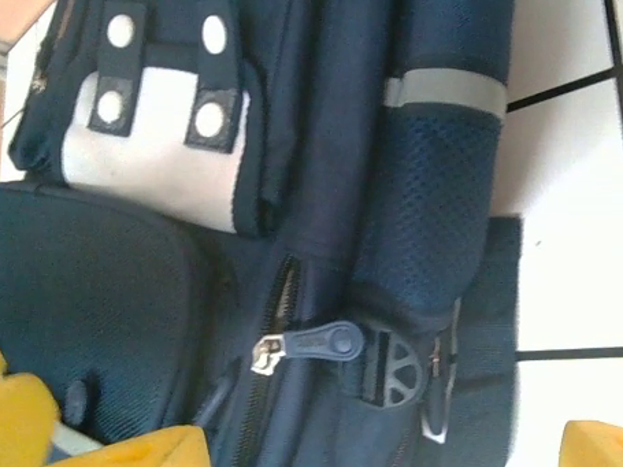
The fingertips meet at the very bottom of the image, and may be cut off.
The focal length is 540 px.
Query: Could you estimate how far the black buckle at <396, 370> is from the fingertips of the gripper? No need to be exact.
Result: 9cm.
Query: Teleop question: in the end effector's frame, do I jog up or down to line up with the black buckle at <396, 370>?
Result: Down.
